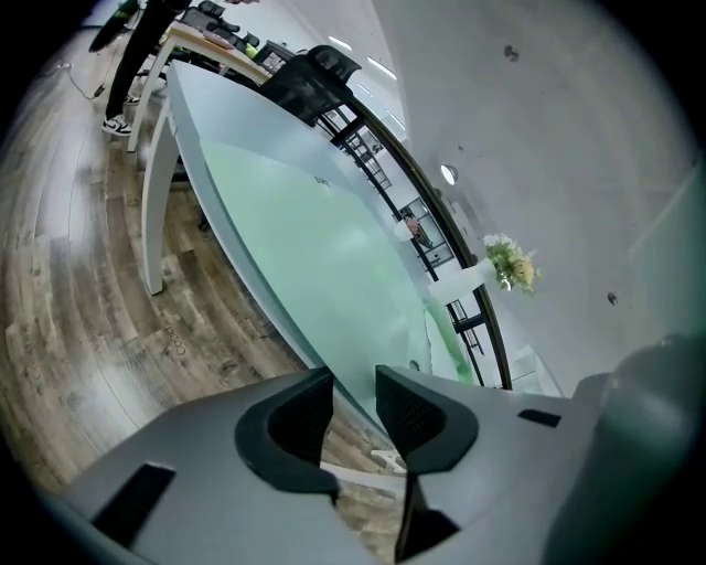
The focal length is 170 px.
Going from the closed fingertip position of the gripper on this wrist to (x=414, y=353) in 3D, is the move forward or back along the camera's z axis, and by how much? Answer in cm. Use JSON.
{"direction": "forward", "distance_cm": 5.8}

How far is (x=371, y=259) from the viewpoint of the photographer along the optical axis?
194mm

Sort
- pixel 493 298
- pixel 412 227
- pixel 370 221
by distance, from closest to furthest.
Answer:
pixel 370 221
pixel 412 227
pixel 493 298

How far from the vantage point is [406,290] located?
0.860ft

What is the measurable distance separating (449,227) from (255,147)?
0.88m

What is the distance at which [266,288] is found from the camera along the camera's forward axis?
0.09 m

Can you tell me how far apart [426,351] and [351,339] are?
143 millimetres

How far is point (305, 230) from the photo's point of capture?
0.12 m

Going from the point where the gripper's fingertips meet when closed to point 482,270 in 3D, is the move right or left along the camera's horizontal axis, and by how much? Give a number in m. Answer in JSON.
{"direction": "right", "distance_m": 0.416}

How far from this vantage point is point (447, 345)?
1.131ft

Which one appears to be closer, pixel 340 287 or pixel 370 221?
pixel 340 287

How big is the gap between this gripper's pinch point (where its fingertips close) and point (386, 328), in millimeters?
48

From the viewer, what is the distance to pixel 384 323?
0.15 metres

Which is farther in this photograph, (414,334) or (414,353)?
(414,334)

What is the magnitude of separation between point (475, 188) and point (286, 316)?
5.78 meters

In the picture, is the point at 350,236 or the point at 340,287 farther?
the point at 350,236

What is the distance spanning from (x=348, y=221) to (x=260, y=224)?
0.379ft

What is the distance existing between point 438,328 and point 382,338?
278mm

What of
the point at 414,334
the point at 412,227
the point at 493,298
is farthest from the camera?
the point at 493,298

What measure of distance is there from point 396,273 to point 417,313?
0.07 metres

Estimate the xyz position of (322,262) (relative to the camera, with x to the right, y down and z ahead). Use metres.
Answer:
(-0.023, -0.017, 0.126)

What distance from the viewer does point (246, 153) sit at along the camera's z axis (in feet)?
0.35

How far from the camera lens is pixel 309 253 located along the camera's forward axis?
120mm

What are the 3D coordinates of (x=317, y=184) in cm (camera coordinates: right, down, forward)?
(-4.0, -11.3, 17.0)

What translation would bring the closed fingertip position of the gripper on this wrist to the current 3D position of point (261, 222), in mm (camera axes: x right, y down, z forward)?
(-69, -95, -10)

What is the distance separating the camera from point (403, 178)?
530.1 centimetres

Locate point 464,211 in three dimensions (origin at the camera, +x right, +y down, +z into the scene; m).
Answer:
(3.904, -2.558, 4.877)
